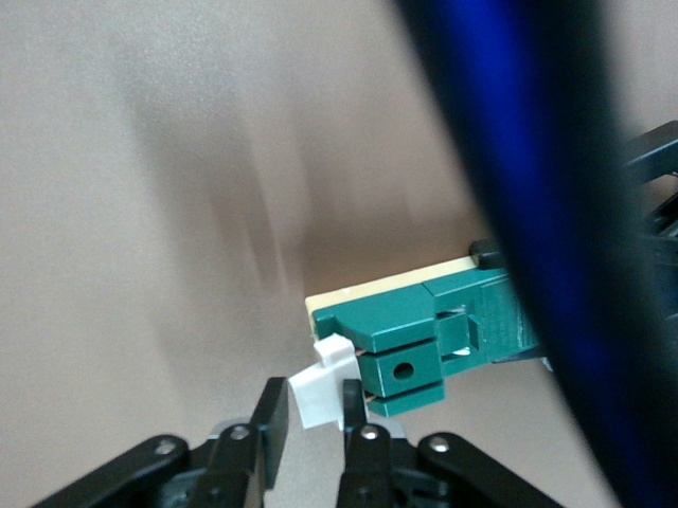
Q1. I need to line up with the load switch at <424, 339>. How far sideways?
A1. right: 43 millimeters

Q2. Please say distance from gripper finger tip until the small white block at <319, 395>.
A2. 9 millimeters

